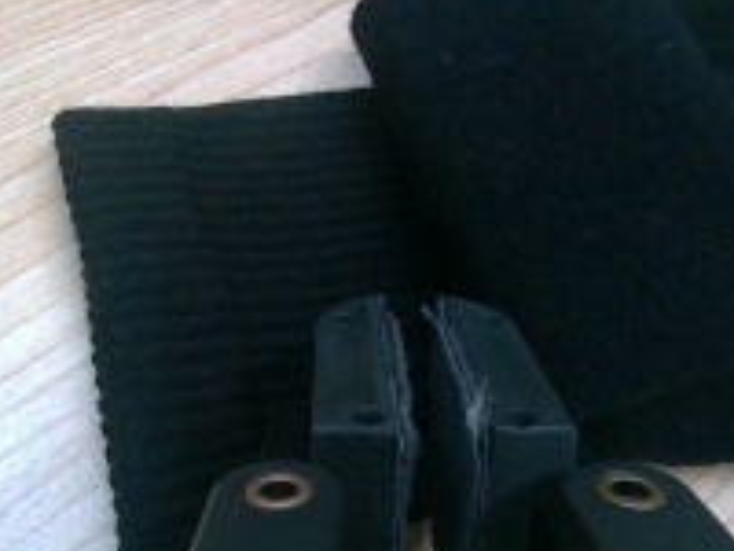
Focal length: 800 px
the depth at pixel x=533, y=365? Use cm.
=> The camera sees pixel x=533, y=365 at a depth of 8.5 centimetres.
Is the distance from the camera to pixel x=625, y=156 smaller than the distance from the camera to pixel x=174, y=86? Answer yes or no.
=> Yes.
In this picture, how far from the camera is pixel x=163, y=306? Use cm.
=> From the look of it, pixel x=163, y=306 is 10.2 centimetres from the camera.
